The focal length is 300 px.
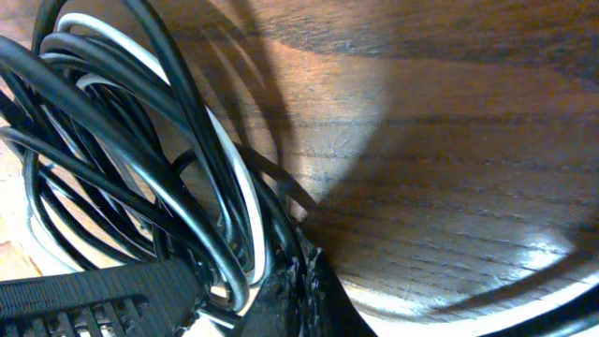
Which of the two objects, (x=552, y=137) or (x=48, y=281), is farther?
(x=48, y=281)

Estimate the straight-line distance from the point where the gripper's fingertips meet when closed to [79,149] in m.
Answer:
0.088

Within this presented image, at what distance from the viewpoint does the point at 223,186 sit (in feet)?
0.265

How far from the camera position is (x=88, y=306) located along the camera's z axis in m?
0.079

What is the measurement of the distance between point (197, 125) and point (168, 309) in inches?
2.09

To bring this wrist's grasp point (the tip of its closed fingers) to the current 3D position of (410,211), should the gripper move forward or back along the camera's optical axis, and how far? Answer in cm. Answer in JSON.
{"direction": "back", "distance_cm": 2.7}

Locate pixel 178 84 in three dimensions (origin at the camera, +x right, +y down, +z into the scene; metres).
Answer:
(-0.027, -0.019, 0.070)

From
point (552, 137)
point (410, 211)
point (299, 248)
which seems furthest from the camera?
point (299, 248)

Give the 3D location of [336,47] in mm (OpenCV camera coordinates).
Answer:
(8, -24, 60)

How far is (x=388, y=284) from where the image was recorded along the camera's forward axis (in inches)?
3.19

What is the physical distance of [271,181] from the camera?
8.9 centimetres

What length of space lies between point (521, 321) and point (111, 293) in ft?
0.330

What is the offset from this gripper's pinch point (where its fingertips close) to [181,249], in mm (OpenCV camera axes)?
(-39, -7, 6)

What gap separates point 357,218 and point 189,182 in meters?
0.065

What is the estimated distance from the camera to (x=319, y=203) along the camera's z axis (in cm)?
8.2

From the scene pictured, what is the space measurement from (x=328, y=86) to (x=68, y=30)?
0.290ft

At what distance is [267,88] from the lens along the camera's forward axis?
0.074 metres

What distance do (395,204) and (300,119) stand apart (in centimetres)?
3.0

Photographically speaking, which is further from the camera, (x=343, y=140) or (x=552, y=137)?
(x=343, y=140)

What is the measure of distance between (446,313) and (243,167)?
6.3 cm

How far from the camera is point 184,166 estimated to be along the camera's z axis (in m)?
0.104

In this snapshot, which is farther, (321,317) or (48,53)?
(48,53)

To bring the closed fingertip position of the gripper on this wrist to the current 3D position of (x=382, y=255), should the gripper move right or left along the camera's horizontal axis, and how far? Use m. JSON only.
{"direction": "right", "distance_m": 0.022}

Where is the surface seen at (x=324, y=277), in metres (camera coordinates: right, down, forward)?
(0.007, 0.028, 0.078)

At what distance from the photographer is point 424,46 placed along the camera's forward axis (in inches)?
2.02

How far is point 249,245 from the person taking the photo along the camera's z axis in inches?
3.57

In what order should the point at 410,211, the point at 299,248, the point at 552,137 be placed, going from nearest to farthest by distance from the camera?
1. the point at 552,137
2. the point at 410,211
3. the point at 299,248
